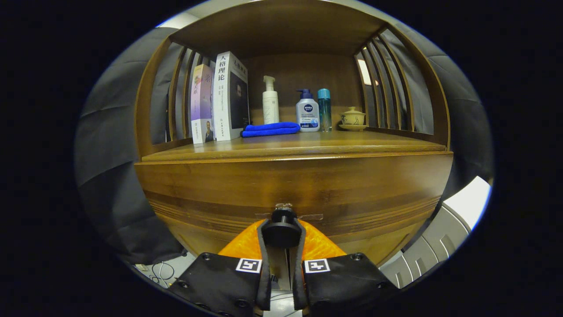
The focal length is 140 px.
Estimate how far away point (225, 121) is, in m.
0.277
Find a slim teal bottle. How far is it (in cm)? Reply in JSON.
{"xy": [323, 93], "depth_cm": 34.4}
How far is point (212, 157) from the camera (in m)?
0.152
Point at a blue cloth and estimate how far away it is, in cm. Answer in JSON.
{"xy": [282, 128], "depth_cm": 32.3}
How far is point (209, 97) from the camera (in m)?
0.283
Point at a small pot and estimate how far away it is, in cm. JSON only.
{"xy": [352, 117], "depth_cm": 36.6}
